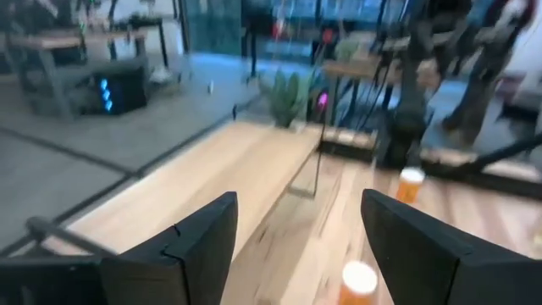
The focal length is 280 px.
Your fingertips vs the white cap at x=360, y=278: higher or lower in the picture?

Higher

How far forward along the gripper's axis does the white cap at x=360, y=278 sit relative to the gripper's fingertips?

18.4cm

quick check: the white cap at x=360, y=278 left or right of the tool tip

Right

